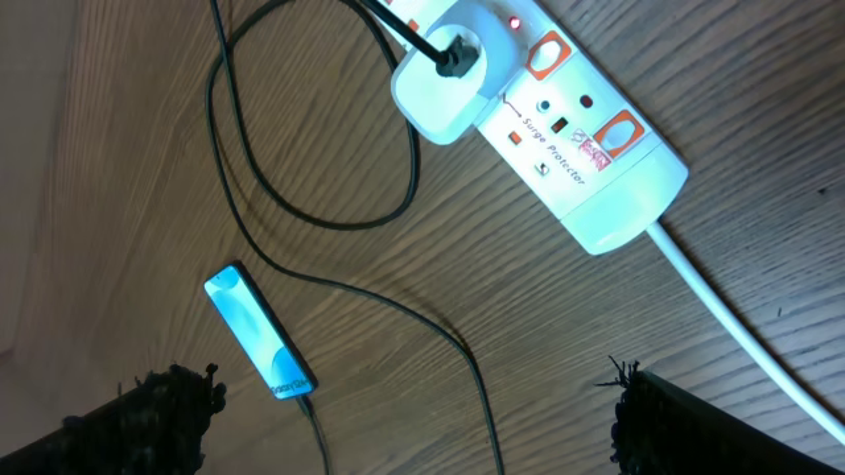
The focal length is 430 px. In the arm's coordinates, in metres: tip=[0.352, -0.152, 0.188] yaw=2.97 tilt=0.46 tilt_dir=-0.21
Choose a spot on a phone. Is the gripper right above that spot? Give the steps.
Phone: at (242, 305)
Going straight down, the gripper lands at: (558, 189)
Error right in the picture ≈ -0.303 m
Error up in the picture ≈ -0.177 m
Picture right, in the arm's axes = (cos(yaw), sin(yaw)) = (cos(2.97), sin(2.97)) = (-0.985, 0.171)
Picture up, in the arm's axes = (-sin(yaw), cos(yaw)) = (-0.171, -0.985)
Move = error right × picture right + error up × picture up = -0.303 × (-0.985, 0.171) + (-0.177) × (-0.171, -0.985) = (0.329, 0.123) m
Target = tip + move = (0.352, -0.152) + (0.329, 0.123) = (0.681, -0.029) m
Distance to move = √(0.329² + 0.123²) = 0.351 m
Lined up (within 0.02 m)? 0.351 ≥ 0.02, so no
